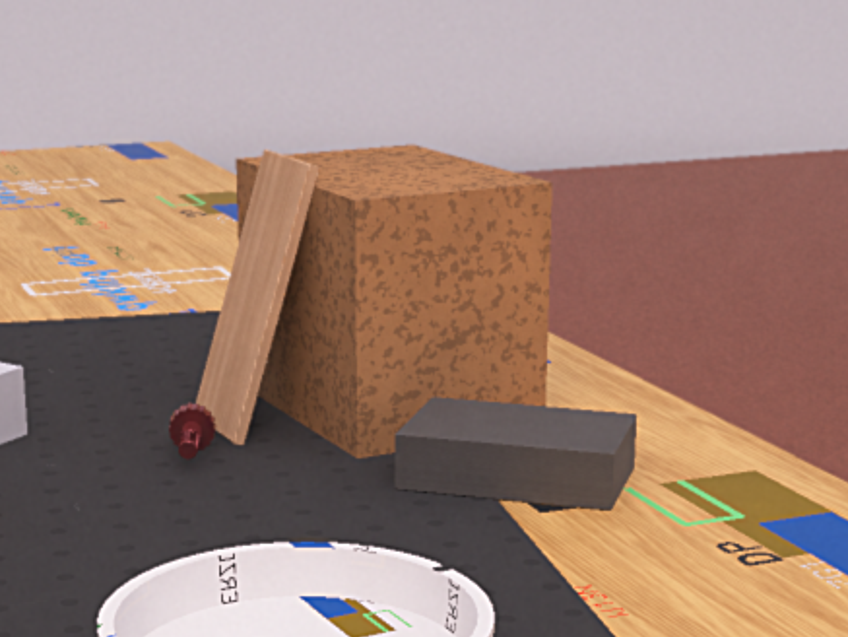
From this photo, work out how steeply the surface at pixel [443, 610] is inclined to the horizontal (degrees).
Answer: about 83°
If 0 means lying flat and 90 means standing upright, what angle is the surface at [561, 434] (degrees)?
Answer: about 0°
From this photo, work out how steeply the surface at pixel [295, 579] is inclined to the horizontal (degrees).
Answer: about 83°
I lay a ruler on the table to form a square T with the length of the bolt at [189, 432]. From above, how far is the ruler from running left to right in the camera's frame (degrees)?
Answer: about 4°
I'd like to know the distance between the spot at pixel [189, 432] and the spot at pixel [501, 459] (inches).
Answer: about 5.2 inches
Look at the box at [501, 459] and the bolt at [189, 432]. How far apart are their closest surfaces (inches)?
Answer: about 3.2 inches
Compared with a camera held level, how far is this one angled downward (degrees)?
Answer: about 14°
